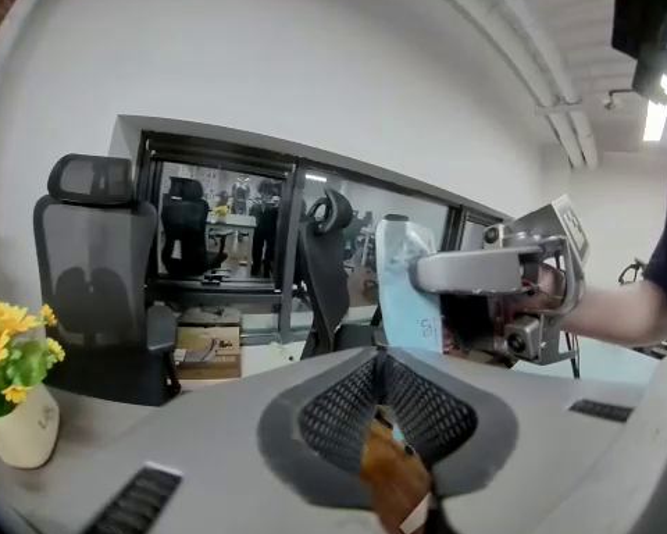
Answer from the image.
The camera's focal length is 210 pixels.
Q: Give the depth of the blue packet seen at 403,291 relative to the camera. No need to be exact. Tell me briefly.
A: The camera is separated from the blue packet seen at 403,291 by 120 millimetres.
Q: How far into the scene is the spot at pixel 273,342, counting from the camera? No need to be exact. Tell me briefly.
A: In camera coordinates, the spot at pixel 273,342 has a depth of 1466 millimetres.
Q: Could you estimate how far the spot at pixel 261,145 is from the camera? No need to be exact. Tell me briefly.
A: From where the picture was taken, the spot at pixel 261,145 is about 991 millimetres away.
Q: Tell me how far into the scene the spot at pixel 277,91 sits, measured from the camera. No need to be exact. Tell me briefly.
A: Measured from the camera, the spot at pixel 277,91 is 818 millimetres away.
Q: Can you tell how far the spot at pixel 267,198 is from the camera? No need to be exact. Tell me briefly.
A: Relative to the camera, the spot at pixel 267,198 sits at a depth of 1256 millimetres.
